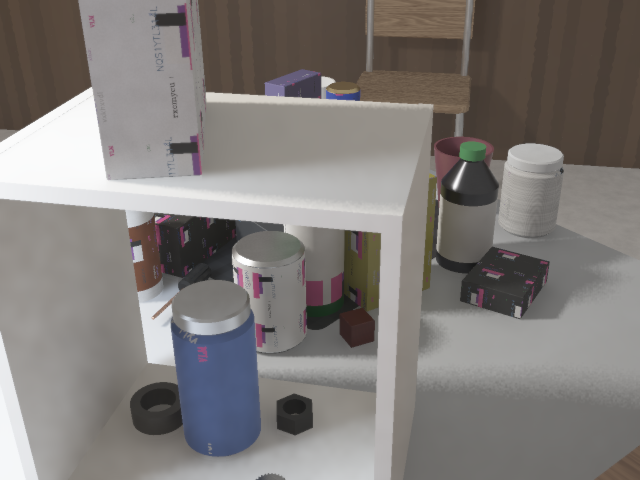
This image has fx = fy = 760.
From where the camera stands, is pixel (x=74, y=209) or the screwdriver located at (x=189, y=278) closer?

Pixel (x=74, y=209)

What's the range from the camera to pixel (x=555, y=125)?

Approx. 331.5 cm

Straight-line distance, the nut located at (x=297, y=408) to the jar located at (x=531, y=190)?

Approx. 46.0 cm

